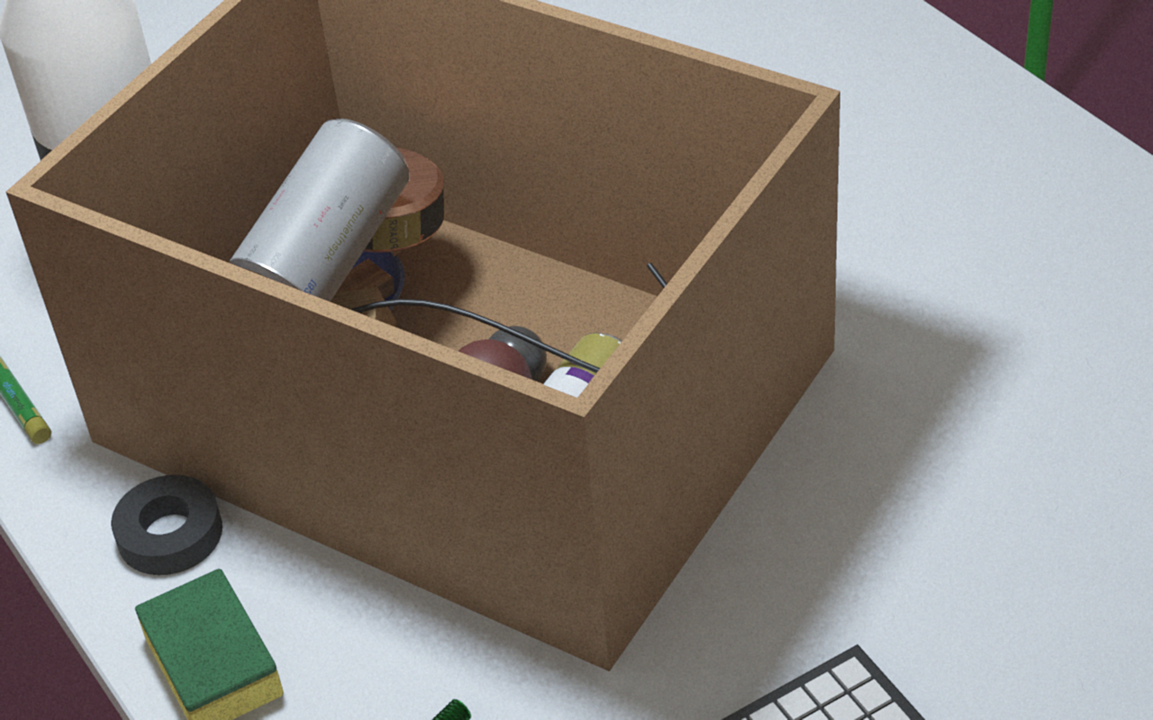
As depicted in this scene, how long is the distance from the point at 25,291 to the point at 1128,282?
777 millimetres

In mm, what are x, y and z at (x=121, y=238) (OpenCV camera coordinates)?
(-262, -70, 1207)

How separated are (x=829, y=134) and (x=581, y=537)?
0.30 metres

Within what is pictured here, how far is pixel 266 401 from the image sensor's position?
1242 millimetres

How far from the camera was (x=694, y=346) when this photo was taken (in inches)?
46.59

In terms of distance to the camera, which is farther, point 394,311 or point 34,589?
point 34,589

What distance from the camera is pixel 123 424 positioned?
1357 mm

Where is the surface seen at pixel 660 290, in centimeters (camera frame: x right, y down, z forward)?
(5.8, -4.8, 144.8)

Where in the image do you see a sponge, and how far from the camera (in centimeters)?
(209, 649), 123.0 centimeters

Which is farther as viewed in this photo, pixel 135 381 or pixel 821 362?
pixel 821 362

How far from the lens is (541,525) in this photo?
3.838 feet

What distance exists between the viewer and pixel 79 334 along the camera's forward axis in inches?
51.54

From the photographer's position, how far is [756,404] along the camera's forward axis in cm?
130.7

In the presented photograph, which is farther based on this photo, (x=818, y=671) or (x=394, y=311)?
(x=394, y=311)

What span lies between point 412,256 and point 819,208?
34.1 cm

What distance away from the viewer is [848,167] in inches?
60.65

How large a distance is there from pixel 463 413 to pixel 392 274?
34.1 cm

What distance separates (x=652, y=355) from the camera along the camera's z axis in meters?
1.13
